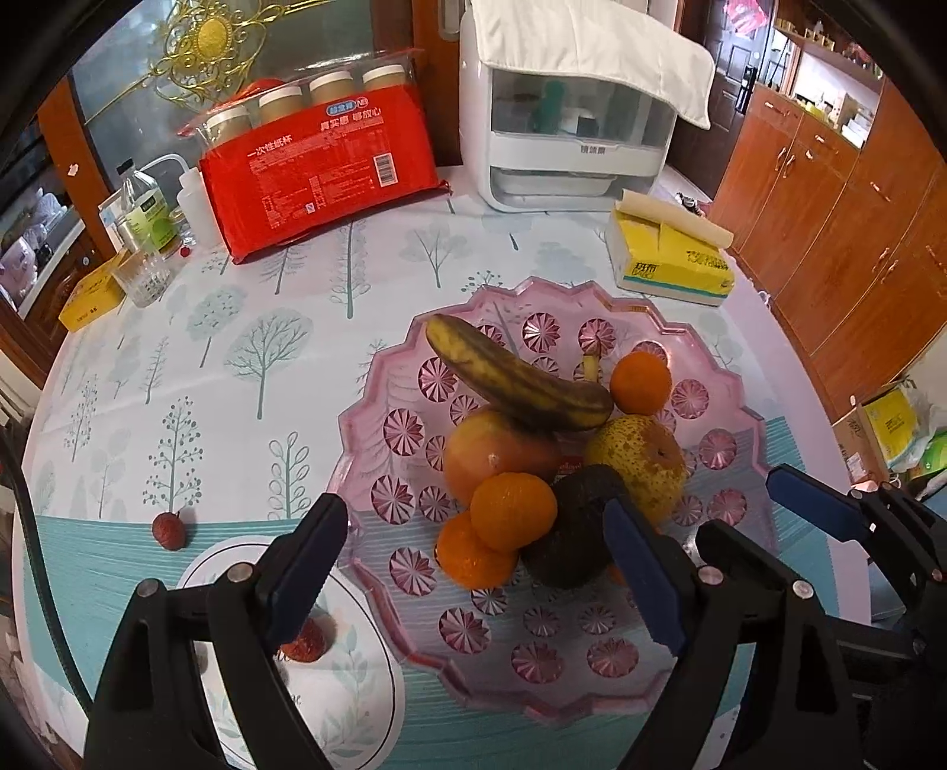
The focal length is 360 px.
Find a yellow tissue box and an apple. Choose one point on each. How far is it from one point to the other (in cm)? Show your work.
Yellow tissue box: pixel (669, 260), depth: about 30.1 cm
Apple: pixel (492, 451), depth: about 19.0 cm
Gap in the image plane: about 24.7 cm
Depth gap = 30.1 - 19.0 = 11.1 cm
Total distance = sqrt(gap in the image plane^2 + depth gap^2) = sqrt(24.7^2 + 11.1^2) = 27.1 cm
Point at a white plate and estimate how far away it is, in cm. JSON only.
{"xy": [354, 680], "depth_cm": 17.6}
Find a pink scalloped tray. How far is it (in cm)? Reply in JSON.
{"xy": [733, 408], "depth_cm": 20.7}
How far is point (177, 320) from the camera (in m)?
0.33
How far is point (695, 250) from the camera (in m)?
0.31
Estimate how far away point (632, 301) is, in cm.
24.2
